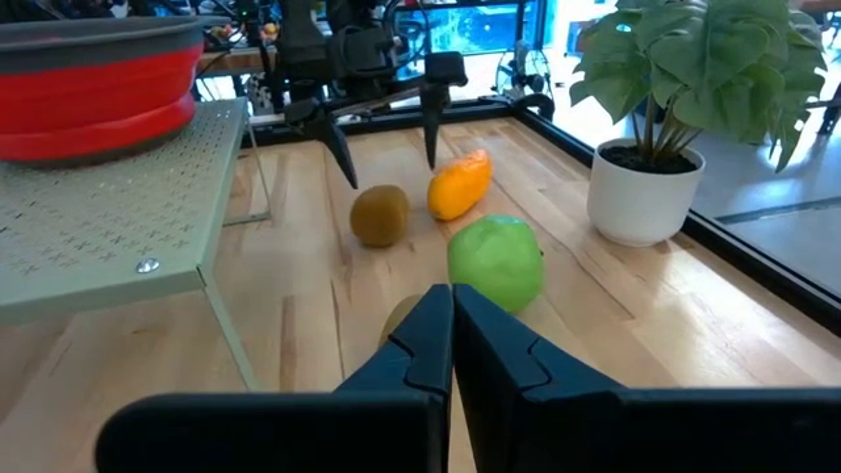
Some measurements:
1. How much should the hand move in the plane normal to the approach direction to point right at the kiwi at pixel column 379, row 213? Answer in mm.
left by 49; down by 74
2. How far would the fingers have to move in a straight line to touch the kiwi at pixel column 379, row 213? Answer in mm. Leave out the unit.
319
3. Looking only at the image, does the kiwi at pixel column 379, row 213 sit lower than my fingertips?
no
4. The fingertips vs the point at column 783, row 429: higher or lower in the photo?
higher
